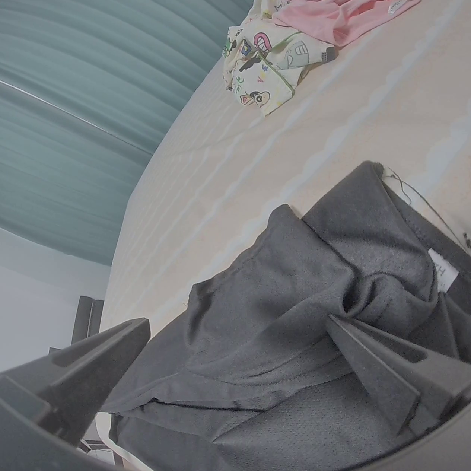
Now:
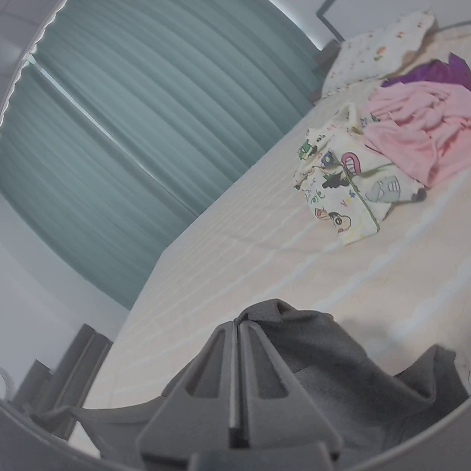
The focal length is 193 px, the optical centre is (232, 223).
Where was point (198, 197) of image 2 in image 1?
[151, 136]
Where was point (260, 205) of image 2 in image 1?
[201, 117]
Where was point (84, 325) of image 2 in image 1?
[82, 297]
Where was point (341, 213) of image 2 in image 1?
[260, 91]
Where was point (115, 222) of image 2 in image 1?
[76, 187]
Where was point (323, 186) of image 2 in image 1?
[240, 70]
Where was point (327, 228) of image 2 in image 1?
[252, 109]
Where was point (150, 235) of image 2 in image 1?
[113, 188]
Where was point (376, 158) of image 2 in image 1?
[284, 31]
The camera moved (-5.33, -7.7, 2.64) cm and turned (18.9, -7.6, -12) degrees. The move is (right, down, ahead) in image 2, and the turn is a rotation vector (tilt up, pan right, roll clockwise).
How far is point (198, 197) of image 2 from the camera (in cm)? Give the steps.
In image 1: (151, 136)
Lens distortion: too large to triangulate
Estimated depth ≈ 162.4 cm
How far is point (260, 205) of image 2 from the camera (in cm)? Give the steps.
In image 1: (201, 117)
Lens distortion: too large to triangulate
Estimated depth ≈ 58.5 cm
